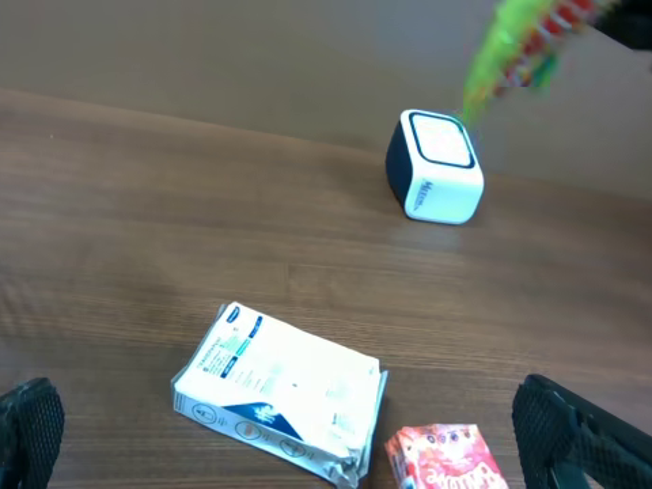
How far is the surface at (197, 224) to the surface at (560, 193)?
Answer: 56.5cm
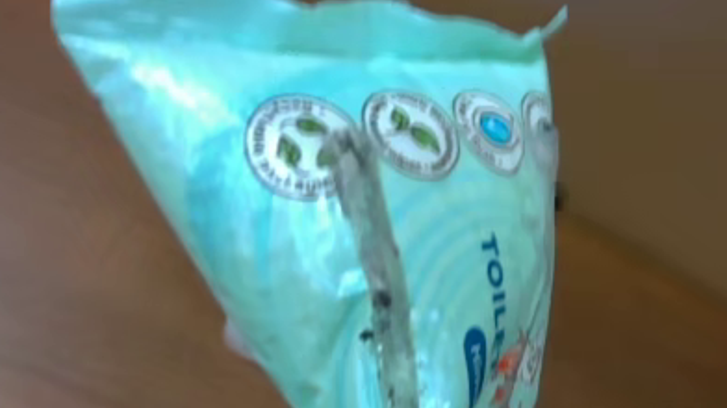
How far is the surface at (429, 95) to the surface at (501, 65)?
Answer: 2.1cm
